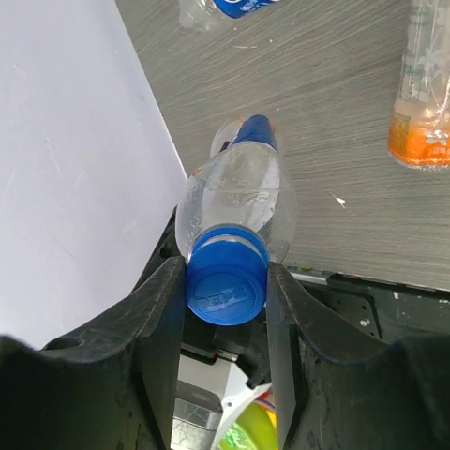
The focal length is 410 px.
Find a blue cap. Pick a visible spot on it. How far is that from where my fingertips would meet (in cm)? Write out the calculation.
Where the fingertips would meet: at (225, 272), depth ≈ 14.9 cm
Blue cap: at (227, 266), depth ≈ 13.9 cm
Ahead = object depth − fingertip depth = 13.9 − 14.9 = -1.0 cm
Right of the fingertips ≈ 0.1 cm
Down from the fingertips ≈ -0.3 cm
Total distance = √(ahead² + right² + down²) = √((-1.0)² + 0.1² + (-0.3)²) = 1.0 cm
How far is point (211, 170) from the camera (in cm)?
19.2
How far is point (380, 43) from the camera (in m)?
0.340
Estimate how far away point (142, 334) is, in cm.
8.3
